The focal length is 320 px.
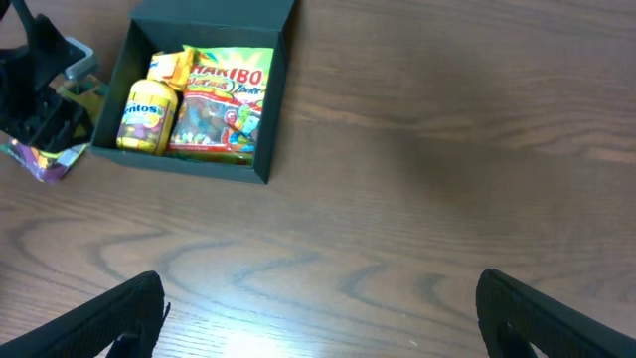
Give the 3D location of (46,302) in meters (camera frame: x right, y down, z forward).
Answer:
(-0.341, 0.159, 0.405)

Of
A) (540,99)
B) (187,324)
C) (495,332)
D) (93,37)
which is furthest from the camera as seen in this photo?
(93,37)

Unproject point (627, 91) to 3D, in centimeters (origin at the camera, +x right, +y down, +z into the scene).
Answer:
(44.3, -12.1, 45.4)

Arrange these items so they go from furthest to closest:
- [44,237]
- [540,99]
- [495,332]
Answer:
[540,99] → [44,237] → [495,332]

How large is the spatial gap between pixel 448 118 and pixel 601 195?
22.0 cm

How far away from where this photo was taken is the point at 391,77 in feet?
1.536

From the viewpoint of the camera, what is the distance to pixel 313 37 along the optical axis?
1.597 ft

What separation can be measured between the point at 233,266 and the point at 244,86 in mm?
240

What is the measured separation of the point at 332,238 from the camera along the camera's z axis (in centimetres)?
41.5

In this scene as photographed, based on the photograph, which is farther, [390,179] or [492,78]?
[492,78]

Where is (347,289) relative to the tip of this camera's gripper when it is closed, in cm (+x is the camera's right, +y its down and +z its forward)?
(4.0, 10.5, 30.5)

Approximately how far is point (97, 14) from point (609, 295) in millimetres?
821

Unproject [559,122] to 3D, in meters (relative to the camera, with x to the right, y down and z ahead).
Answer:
(0.342, -0.076, 0.445)

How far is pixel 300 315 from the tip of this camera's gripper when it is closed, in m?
0.329

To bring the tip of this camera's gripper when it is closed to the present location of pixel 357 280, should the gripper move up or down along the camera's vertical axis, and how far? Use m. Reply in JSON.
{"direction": "down", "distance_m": 0.094}

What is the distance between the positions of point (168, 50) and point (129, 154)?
0.177 metres

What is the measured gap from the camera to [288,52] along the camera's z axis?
48.2 cm

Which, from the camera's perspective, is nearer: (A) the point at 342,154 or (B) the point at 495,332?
(B) the point at 495,332

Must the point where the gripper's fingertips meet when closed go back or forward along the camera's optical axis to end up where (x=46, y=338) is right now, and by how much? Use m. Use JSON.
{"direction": "back", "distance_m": 0.032}

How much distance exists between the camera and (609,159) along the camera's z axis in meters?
0.431

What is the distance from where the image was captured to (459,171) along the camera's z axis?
17.02 inches

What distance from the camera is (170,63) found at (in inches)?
16.91

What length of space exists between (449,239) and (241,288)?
27.1 cm

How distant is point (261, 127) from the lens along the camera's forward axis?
37.8 centimetres

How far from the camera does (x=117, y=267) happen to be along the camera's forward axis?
0.413 m

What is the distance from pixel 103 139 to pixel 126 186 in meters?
0.073

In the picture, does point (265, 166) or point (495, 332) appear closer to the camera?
point (495, 332)
